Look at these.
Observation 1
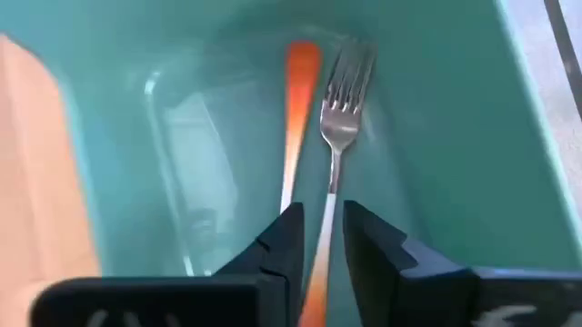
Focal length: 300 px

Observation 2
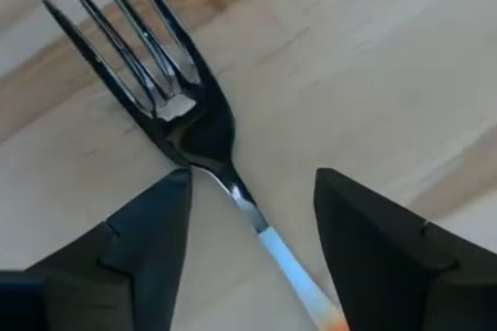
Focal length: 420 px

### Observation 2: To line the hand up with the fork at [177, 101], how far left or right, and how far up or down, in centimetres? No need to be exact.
left by 2, up by 3

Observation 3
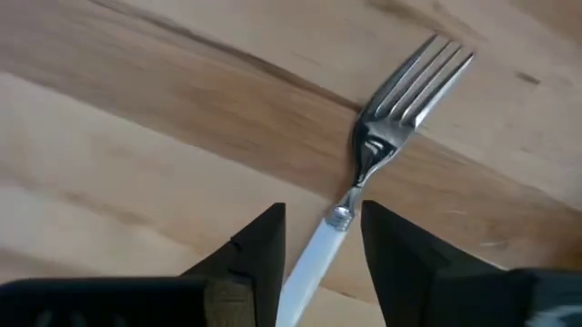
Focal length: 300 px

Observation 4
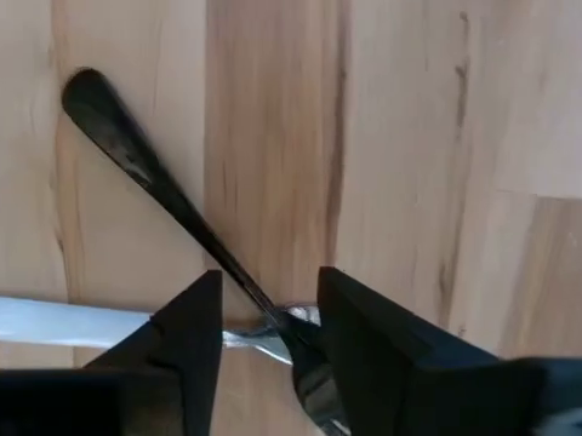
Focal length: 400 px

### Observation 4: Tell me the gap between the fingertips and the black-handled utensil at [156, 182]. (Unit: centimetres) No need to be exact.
5

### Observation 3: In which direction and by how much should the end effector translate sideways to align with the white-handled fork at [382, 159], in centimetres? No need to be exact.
right by 3

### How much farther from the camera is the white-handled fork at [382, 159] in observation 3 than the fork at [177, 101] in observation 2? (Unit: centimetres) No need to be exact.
3

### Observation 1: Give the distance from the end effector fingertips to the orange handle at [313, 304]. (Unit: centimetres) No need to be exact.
6

